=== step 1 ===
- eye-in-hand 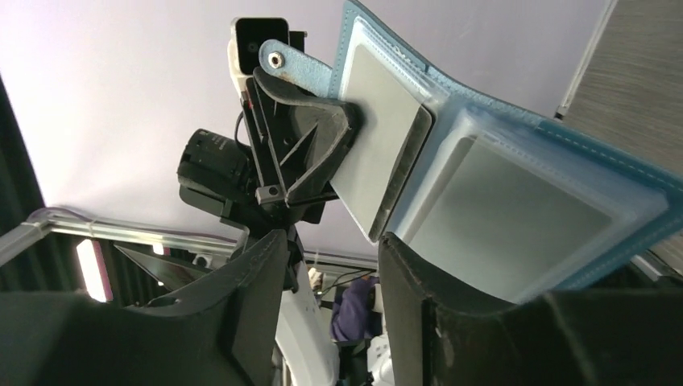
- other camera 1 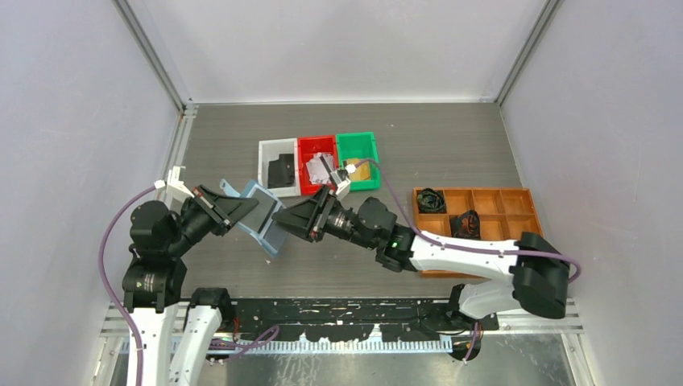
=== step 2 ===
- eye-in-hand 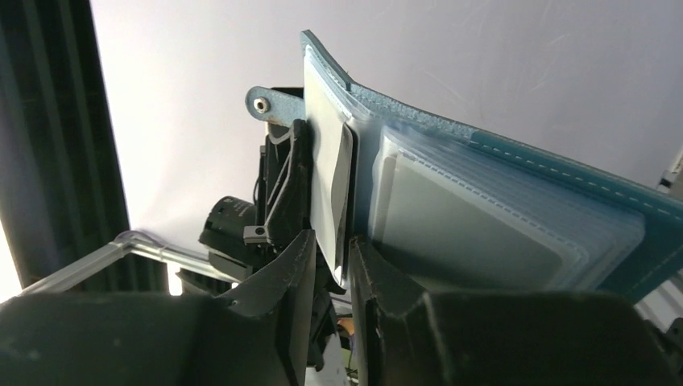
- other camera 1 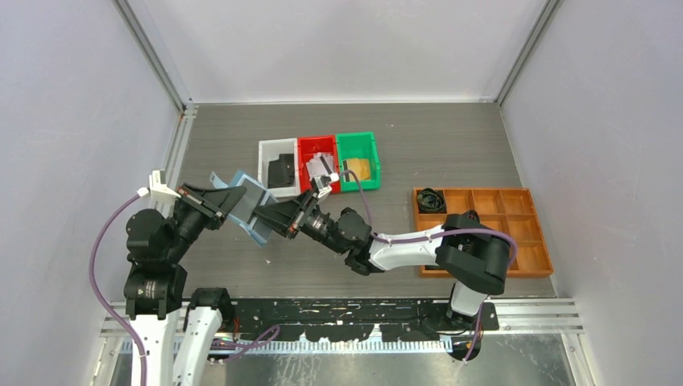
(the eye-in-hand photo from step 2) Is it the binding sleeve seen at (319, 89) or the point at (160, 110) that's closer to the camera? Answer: The binding sleeve seen at (319, 89).
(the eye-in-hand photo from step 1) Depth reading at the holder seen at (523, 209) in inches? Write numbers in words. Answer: Five inches.
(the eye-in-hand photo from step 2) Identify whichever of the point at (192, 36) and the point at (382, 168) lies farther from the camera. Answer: The point at (192, 36).
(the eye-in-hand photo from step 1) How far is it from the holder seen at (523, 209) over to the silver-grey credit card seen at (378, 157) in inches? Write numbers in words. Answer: Three inches.
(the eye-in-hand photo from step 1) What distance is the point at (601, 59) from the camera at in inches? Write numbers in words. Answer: Seventeen inches.
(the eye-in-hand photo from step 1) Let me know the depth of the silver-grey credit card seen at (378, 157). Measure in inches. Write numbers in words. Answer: Seven inches.
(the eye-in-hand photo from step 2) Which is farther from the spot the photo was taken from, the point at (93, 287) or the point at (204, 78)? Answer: The point at (93, 287).
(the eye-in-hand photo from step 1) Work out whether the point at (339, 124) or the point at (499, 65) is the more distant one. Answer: The point at (499, 65).
